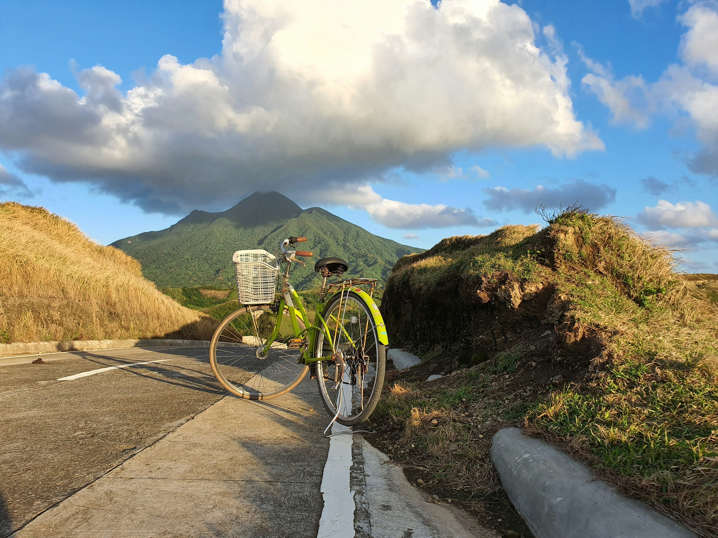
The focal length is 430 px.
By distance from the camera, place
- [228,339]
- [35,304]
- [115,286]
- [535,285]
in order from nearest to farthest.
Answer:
1. [535,285]
2. [228,339]
3. [35,304]
4. [115,286]

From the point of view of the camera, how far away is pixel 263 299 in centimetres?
528

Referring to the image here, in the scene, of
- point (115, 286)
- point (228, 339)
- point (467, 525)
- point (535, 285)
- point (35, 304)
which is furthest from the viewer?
point (115, 286)

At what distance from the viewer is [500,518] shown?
7.89ft

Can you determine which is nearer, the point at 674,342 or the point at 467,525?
the point at 467,525

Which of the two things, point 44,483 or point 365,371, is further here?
point 365,371

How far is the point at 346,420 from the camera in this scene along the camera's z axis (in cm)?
394

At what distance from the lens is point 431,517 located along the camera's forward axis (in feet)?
7.82

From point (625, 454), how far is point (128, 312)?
48.7 ft

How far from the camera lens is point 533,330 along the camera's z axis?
15.2 feet

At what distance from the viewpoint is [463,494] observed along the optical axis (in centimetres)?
269

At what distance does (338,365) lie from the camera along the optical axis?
4.03m

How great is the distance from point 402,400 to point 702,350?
248cm

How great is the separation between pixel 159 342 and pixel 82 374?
312 inches

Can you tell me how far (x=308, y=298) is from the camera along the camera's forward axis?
6.39 m

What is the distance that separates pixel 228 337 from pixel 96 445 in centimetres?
256

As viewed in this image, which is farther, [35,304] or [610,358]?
[35,304]

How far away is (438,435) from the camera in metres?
3.27

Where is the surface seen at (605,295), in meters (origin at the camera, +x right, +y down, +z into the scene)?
(2.45, 0.26, 4.27)

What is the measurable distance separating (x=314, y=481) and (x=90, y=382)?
4.13 meters

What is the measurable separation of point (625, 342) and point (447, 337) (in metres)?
3.48

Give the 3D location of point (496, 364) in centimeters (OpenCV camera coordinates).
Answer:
(137, 96, 427)

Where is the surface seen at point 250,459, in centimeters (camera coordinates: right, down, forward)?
(-76, 134, 302)
